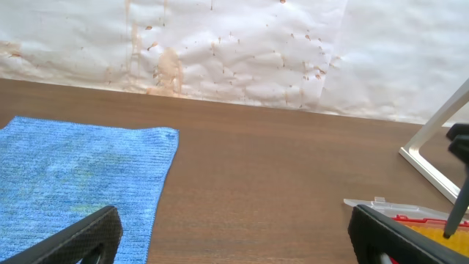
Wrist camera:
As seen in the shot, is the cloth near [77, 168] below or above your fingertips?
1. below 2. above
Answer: 2
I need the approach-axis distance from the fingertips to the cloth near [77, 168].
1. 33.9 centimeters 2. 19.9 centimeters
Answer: 2
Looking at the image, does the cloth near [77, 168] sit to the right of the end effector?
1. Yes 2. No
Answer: 2
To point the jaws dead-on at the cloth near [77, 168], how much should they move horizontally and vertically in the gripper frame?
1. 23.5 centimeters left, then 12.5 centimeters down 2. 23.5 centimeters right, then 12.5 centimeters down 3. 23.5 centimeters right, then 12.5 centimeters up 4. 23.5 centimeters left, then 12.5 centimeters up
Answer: 1
